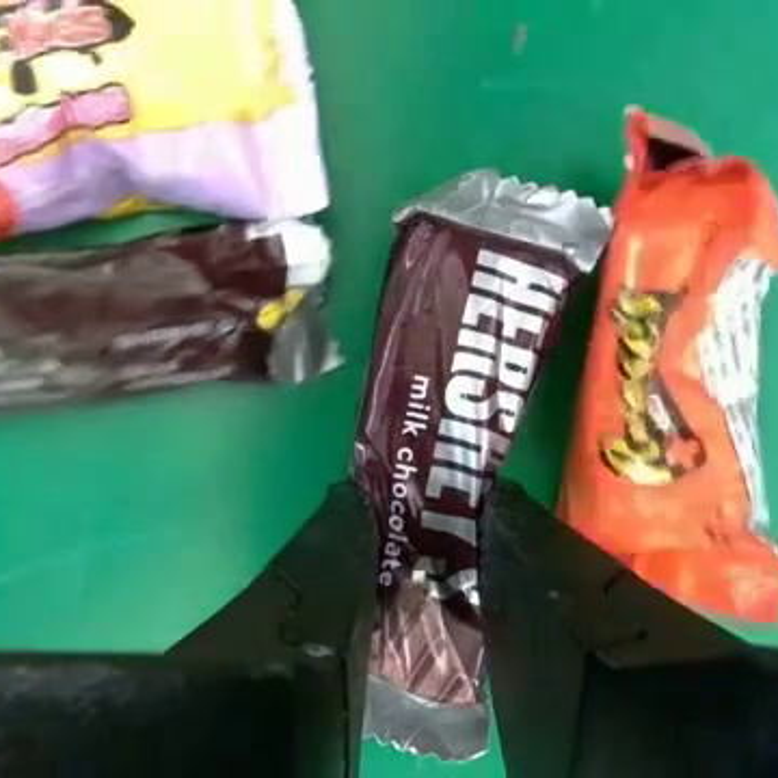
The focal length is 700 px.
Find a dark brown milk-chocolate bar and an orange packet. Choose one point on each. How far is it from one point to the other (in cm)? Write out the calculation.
Dark brown milk-chocolate bar: at (500, 236), depth ≈ 9.8 cm
Orange packet: at (662, 495), depth ≈ 10.3 cm
Offset across the image ≈ 4.5 cm
Depth offset = 10.3 - 9.8 = 0.5 cm
Total distance = √(offset across the image² + depth offset²) = √(4.5² + 0.5²) = 4.5 cm
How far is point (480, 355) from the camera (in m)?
0.097
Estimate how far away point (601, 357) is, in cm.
10.3
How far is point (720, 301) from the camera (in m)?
0.098
